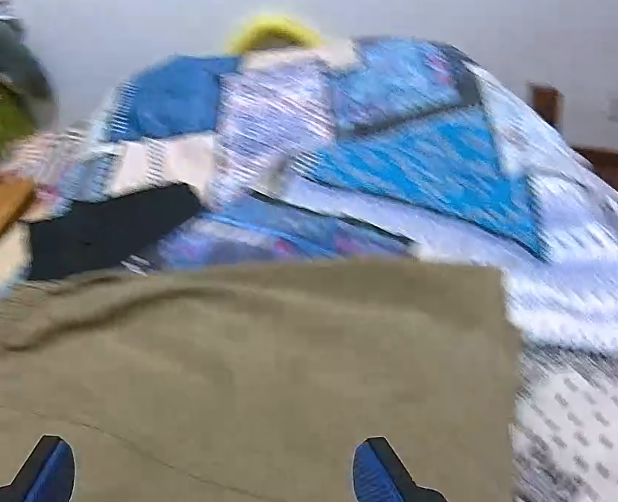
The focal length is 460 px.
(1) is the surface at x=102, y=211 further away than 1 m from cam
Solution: No.
